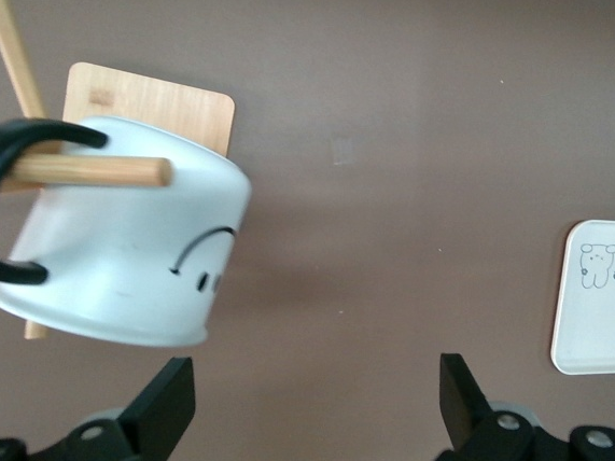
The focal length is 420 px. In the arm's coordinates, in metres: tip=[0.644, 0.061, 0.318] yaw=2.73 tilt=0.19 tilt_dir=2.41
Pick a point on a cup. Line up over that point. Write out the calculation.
Cup: pixel (121, 264)
Going straight down, the gripper lands at: (284, 221)
Offset right in the picture ≈ -0.094 m
Offset up in the picture ≈ 0.026 m, after correcting for the viewing angle (in raw pixels, the point is below the landing spot)
Picture right, in the arm's axes = (cos(yaw), sin(yaw)) = (cos(2.73), sin(2.73)) = (-0.916, 0.400)
Picture up, in the arm's axes = (-sin(yaw), cos(yaw)) = (-0.400, -0.916)
Move = offset right · picture right + offset up · picture up = -0.094 · (-0.916, 0.400) + 0.026 · (-0.400, -0.916) = (0.076, -0.061) m
New position = tip + move = (0.644, 0.061) + (0.076, -0.061) = (0.720, 0.000) m
Distance to move = √(0.076² + (-0.061)²) = 0.097 m
Lined up to begin with (within 0.02 m)? 0.097 ≥ 0.02, so no
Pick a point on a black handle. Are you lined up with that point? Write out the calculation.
Black handle: pixel (21, 133)
Going straight down, the gripper lands at: (284, 221)
Offset right in the picture ≈ -0.119 m
Offset up in the picture ≈ 0.093 m
Picture right, in the arm's axes = (cos(yaw), sin(yaw)) = (cos(2.73), sin(2.73)) = (-0.916, 0.400)
Picture up, in the arm's axes = (-sin(yaw), cos(yaw)) = (-0.400, -0.916)
Move = offset right · picture right + offset up · picture up = -0.119 · (-0.916, 0.400) + 0.093 · (-0.400, -0.916) = (0.072, -0.133) m
New position = tip + move = (0.644, 0.061) + (0.072, -0.133) = (0.716, -0.072) m
Distance to move = √(0.072² + (-0.133)²) = 0.151 m
Lined up (within 0.02 m)? 0.151 ≥ 0.02, so no
